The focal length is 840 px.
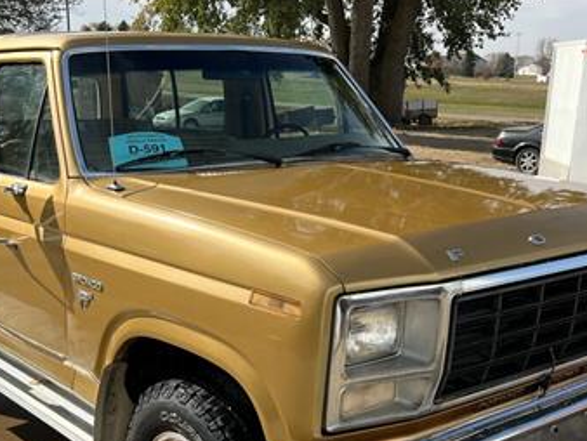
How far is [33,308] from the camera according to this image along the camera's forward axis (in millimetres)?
3723

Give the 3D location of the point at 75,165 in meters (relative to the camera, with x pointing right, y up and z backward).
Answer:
(-0.90, 0.23, -3.44)

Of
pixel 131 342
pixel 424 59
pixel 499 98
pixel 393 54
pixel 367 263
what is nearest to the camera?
pixel 367 263

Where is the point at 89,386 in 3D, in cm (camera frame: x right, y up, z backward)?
(-84, -68, -340)

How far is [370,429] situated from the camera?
256 centimetres

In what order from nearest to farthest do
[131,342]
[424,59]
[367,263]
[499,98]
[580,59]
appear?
[367,263] < [131,342] < [580,59] < [424,59] < [499,98]

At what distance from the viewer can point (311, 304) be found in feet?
7.91

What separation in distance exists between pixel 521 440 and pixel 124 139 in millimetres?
1973

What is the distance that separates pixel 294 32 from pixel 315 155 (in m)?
24.4

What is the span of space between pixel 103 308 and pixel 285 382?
40.2 inches

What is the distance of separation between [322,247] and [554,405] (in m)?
1.10

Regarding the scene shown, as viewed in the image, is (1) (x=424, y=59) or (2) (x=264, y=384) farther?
(1) (x=424, y=59)

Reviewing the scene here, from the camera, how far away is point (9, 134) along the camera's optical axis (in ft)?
13.0

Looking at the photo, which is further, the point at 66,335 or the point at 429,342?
the point at 66,335

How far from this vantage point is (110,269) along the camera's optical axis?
10.3 feet

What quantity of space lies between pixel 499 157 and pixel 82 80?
54.9 feet

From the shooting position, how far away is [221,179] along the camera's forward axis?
344cm

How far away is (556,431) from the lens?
2.94 metres

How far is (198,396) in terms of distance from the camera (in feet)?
9.48

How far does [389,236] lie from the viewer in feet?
8.70

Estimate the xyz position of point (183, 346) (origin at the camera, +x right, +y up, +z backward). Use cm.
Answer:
(-37, -43, -283)

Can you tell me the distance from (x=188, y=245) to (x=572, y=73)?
33.0 ft

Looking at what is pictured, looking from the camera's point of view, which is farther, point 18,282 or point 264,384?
point 18,282
